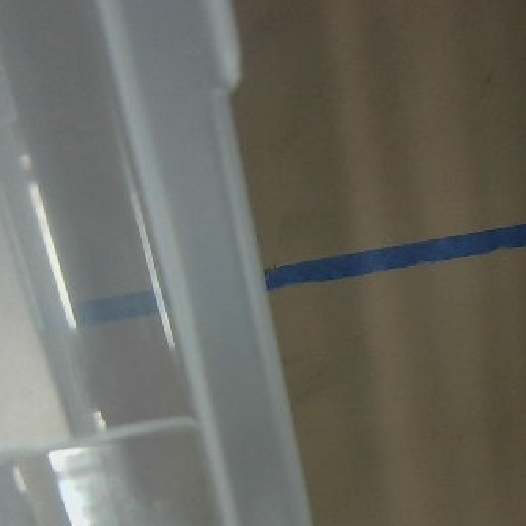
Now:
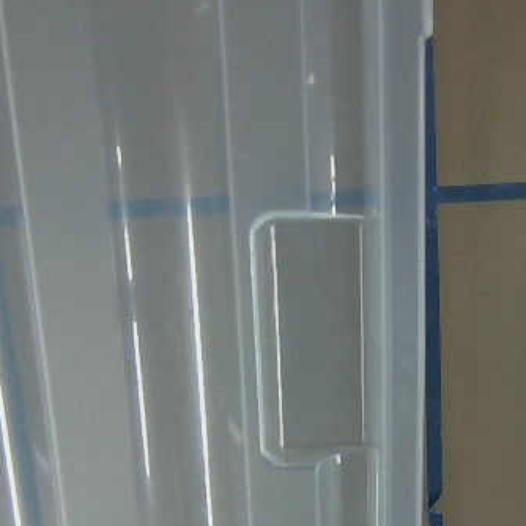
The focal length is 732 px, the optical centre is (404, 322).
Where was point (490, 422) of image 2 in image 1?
out of view
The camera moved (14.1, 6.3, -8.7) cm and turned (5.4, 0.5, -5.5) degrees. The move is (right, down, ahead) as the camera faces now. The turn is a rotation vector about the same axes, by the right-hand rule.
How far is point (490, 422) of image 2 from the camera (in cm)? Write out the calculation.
In image 1: out of view, so can't triangulate
Depth ≈ 46.6 cm
